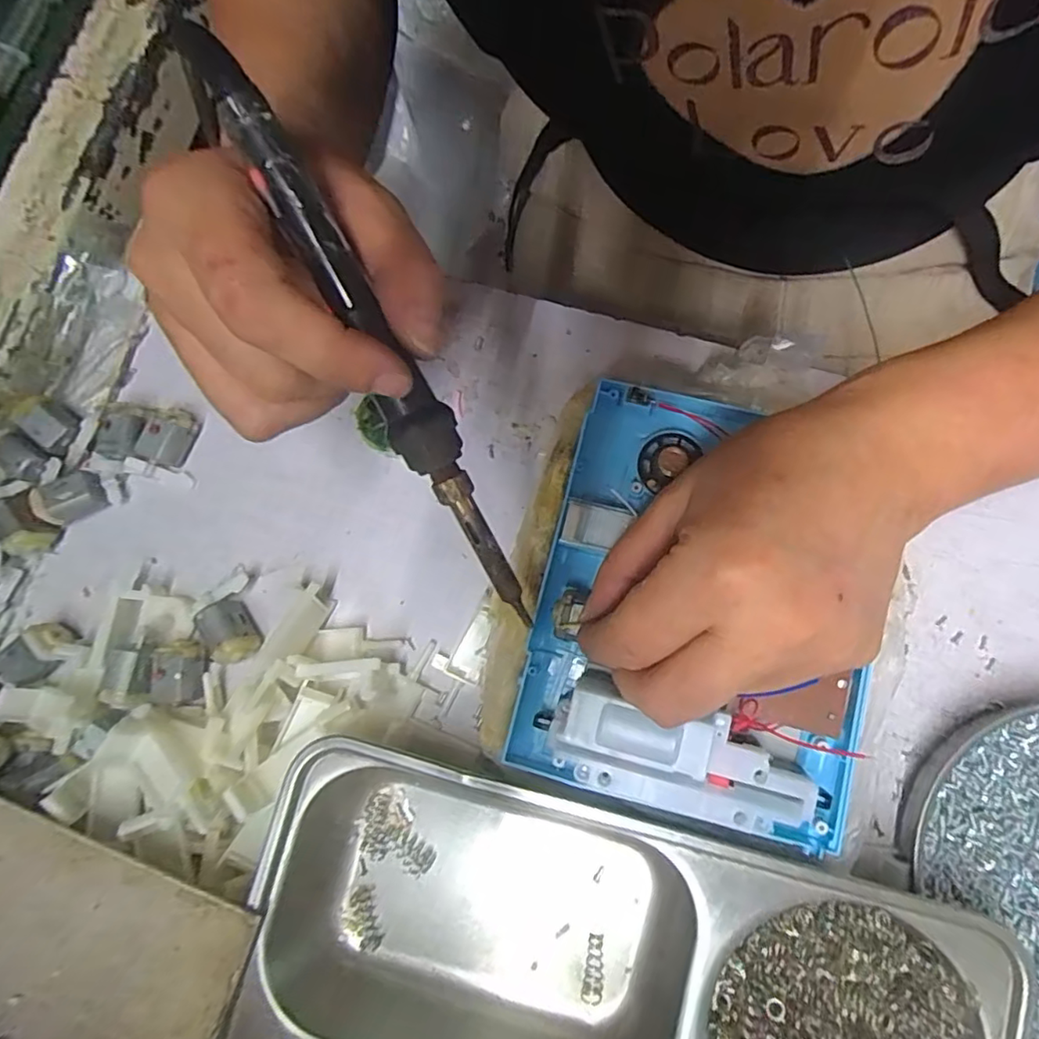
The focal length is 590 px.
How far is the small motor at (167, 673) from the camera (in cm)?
27.2
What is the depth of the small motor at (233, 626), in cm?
27.4
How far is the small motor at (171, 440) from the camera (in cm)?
29.5
